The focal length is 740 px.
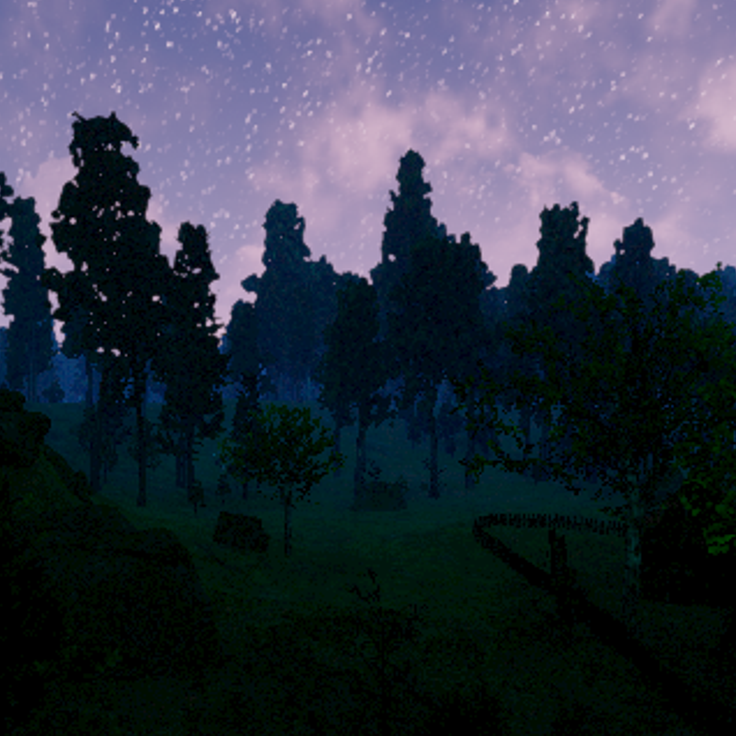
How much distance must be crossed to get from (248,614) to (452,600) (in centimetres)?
1247

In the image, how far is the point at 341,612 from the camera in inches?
1483

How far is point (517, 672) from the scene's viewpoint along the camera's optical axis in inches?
1268

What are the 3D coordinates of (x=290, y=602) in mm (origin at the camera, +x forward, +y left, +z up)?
(38536, 4069, -12512)

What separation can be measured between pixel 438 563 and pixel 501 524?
729 inches

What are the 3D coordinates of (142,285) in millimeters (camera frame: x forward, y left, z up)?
(77376, 23956, 8913)

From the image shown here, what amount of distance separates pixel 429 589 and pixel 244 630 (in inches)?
592

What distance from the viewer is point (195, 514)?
243 feet

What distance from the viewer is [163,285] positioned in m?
76.4

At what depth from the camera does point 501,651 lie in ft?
111

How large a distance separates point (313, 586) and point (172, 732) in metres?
21.4

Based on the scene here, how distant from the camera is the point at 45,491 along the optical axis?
39.4 m

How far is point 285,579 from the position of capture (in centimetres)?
4303

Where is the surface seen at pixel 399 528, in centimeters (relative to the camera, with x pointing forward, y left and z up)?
(7409, -305, -1597)

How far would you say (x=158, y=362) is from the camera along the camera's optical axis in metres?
76.3

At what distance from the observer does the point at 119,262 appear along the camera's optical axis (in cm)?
7519
